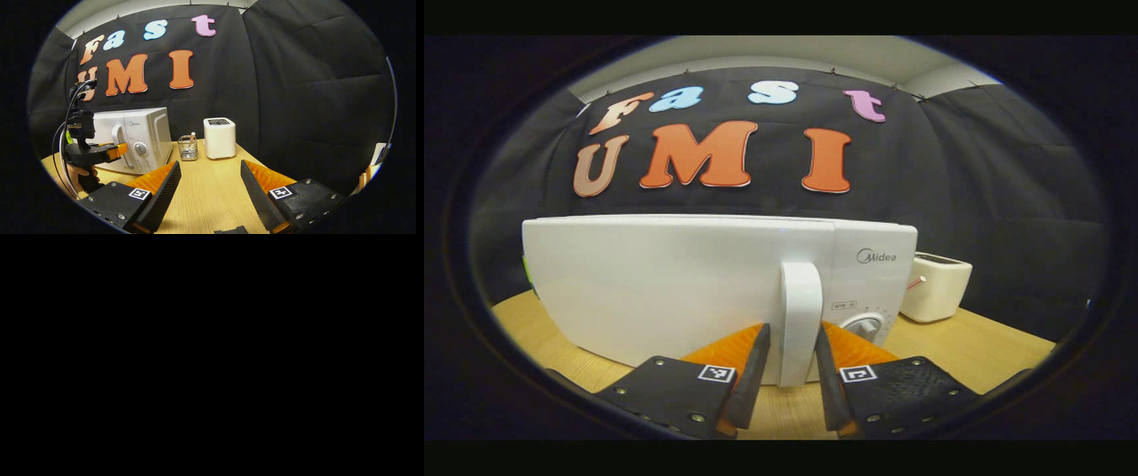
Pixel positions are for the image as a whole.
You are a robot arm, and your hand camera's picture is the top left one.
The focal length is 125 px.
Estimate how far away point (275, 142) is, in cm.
67.6
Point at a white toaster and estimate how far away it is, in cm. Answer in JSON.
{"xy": [219, 137], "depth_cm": 44.0}
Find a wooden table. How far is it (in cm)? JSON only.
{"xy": [208, 198], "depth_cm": 23.6}
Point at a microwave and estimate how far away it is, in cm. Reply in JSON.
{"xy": [146, 135], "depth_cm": 30.8}
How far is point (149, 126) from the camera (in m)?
0.314
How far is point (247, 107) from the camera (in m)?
0.816
